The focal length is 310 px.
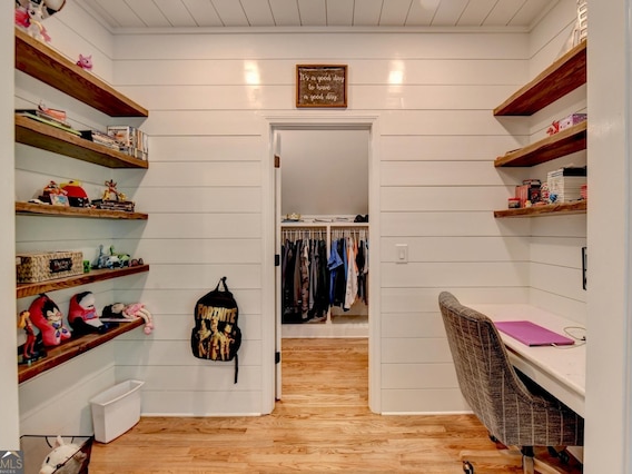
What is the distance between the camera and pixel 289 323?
3.79m

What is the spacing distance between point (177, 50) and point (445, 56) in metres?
1.82

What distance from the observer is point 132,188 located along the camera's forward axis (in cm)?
212

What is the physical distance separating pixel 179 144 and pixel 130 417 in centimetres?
184

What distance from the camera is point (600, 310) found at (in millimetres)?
614

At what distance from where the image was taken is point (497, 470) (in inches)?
66.8

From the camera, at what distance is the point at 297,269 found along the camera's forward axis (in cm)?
371

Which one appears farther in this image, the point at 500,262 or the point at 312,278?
the point at 312,278

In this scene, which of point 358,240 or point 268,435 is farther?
point 358,240

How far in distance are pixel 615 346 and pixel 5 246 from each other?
1.17 m

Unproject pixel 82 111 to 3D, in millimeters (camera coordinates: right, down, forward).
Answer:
(-1424, -764, 1876)

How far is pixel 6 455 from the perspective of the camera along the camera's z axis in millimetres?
634

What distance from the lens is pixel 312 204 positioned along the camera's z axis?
417 cm

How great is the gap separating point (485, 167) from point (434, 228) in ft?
1.77

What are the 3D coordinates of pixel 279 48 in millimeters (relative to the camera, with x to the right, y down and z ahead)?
(-247, -1278, 2114)

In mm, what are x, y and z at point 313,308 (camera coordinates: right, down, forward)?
(-36, 858, 3732)

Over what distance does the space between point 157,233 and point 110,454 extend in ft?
4.38

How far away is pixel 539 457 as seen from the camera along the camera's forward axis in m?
1.79

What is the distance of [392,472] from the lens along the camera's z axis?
1.69 m

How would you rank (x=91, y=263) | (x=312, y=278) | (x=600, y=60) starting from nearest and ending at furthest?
(x=600, y=60) < (x=91, y=263) < (x=312, y=278)

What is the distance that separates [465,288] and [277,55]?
6.73 feet

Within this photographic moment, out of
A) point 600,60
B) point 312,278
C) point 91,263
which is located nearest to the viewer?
point 600,60

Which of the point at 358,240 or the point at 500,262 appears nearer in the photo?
the point at 500,262
